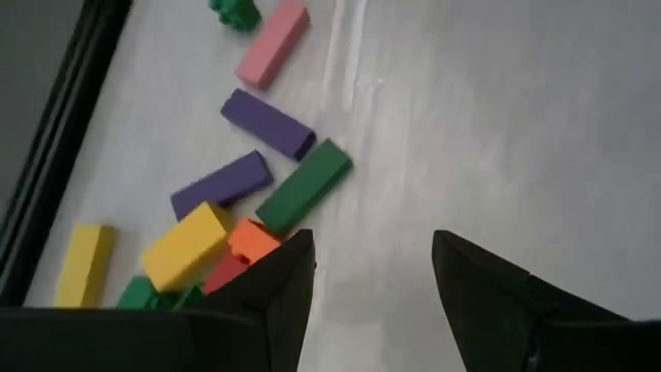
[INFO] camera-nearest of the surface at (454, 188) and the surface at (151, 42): The surface at (454, 188).
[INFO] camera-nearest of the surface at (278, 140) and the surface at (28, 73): The surface at (278, 140).
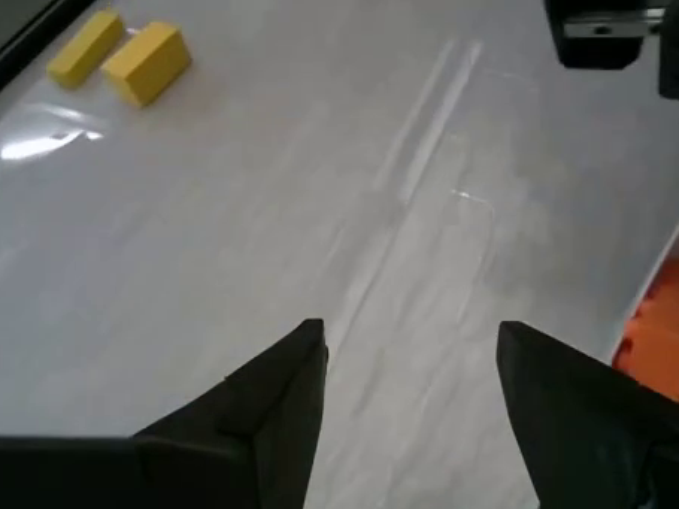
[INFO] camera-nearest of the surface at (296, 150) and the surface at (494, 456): The surface at (494, 456).
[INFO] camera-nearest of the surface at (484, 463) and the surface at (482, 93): The surface at (484, 463).
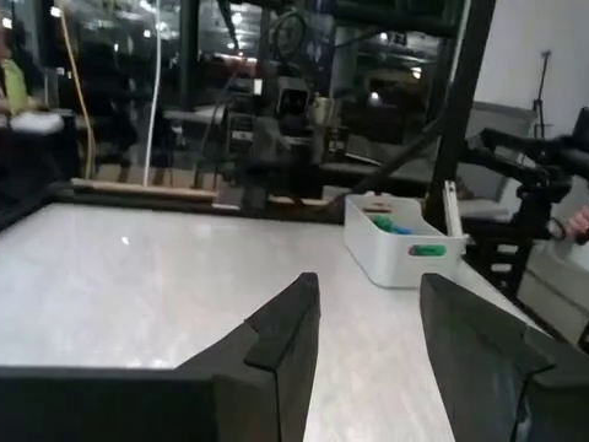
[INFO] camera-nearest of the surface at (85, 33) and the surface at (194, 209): The surface at (194, 209).
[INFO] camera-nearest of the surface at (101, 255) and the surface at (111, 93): The surface at (101, 255).
